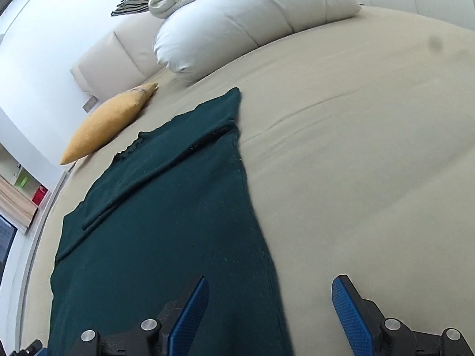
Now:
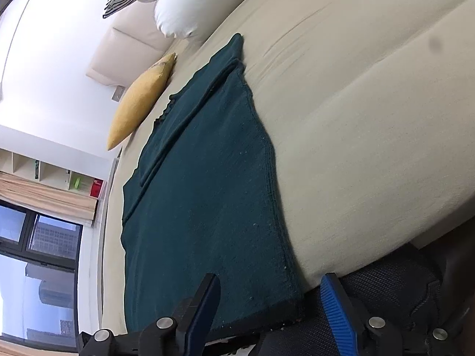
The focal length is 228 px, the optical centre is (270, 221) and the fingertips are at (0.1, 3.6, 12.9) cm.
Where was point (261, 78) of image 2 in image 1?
[264, 159]
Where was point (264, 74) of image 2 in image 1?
[267, 154]
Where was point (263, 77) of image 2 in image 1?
[266, 158]
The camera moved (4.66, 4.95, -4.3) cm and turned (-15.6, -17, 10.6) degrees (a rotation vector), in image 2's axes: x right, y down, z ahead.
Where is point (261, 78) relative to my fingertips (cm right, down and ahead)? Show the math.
Match in image 1: (264, 159)
Lens distortion: large, but it mostly cancels out here
Without the rotation = (264, 159) rotated by (15.6, 17, -10.6) degrees = (317, 77)
Disparity in x = 317 - 261 = 56 px
Pixels from centre = 317 - 270 = 47 px
Depth = (focal length · move right - pixels from centre · move ahead) / disparity = (228 · 4.66 - 47 · (-4.3)) / 56 = (1062.48 - (-202.1)) / 56 = 1264.58 / 56 = 22.6 cm
Right of the camera ≈ -1.0 cm
Down from the camera ≈ -16.7 cm
From the fingertips = (right, down, depth) - fingertips = (-1.0, -16.7, 22.6) - (0.1, 3.6, 12.9) = (-1.1, -20.3, 9.7) cm
Between the fingers? no
